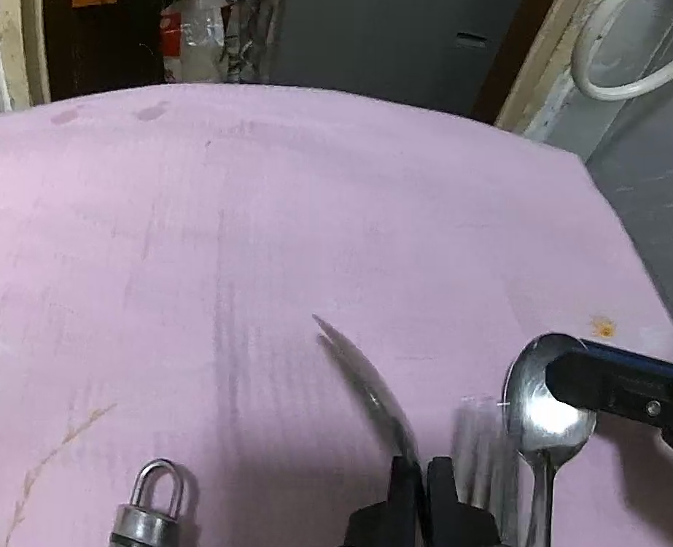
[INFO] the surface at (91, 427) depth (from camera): 111 mm.
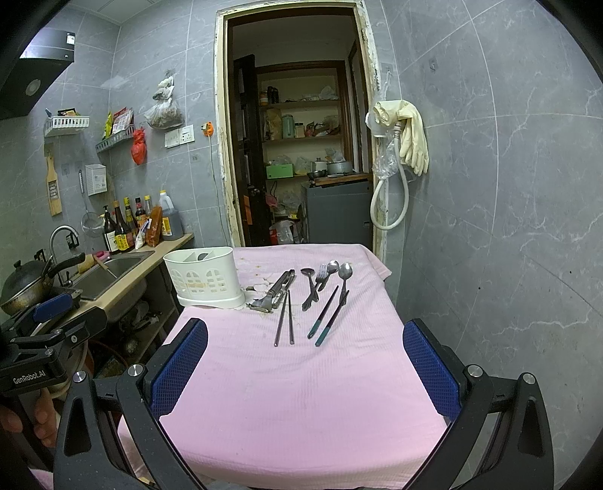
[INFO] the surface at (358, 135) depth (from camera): 1827 mm.
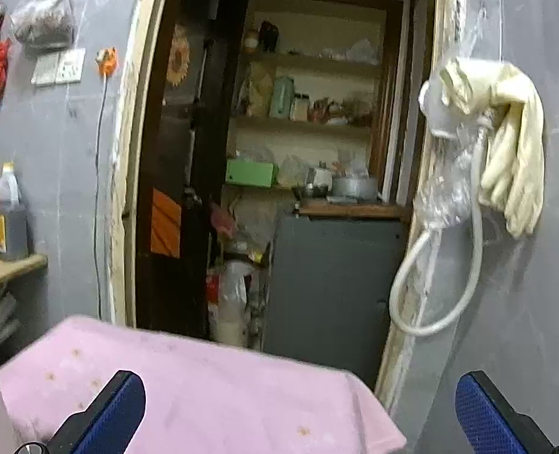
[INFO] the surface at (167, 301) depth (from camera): 1691 mm.
